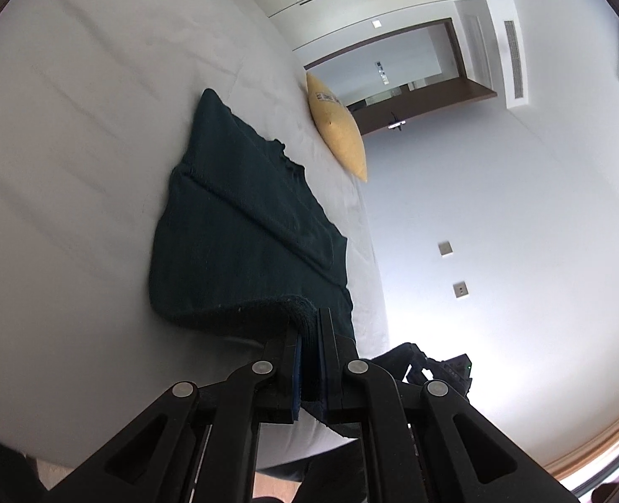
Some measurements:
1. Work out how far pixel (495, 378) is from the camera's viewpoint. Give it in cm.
138 centimetres.
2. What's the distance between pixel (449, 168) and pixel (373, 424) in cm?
267 centimetres.
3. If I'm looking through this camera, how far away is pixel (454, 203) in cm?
205 centimetres.
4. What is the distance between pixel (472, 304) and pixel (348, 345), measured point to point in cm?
202 centimetres.
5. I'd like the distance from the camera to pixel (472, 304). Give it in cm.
167 centimetres.
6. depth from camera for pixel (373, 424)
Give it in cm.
6 centimetres.
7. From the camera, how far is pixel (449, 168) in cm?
220 centimetres.
